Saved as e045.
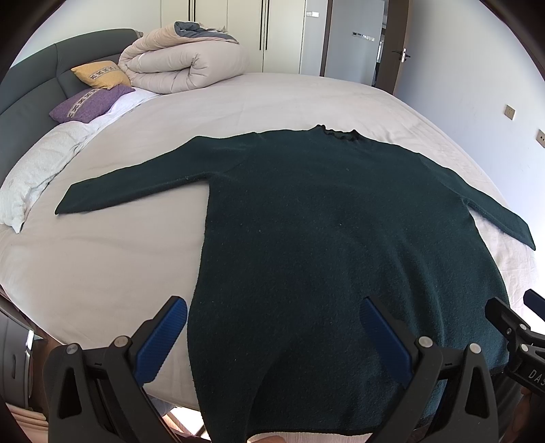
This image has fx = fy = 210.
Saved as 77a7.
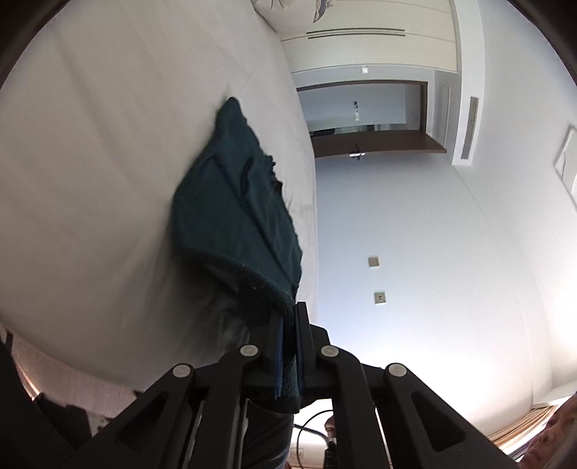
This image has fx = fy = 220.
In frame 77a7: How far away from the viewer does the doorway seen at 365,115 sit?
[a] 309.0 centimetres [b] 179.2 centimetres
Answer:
a
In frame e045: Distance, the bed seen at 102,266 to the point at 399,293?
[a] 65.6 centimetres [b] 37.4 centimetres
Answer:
b
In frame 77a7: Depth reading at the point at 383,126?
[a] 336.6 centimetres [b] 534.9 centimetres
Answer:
a
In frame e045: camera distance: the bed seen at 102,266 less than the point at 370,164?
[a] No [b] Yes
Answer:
b
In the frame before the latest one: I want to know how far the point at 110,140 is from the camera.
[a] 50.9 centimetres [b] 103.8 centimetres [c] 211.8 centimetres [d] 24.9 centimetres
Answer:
a
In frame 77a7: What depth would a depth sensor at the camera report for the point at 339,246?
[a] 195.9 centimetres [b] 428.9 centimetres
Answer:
a
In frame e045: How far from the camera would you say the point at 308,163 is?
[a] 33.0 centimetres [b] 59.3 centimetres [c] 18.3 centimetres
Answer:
a
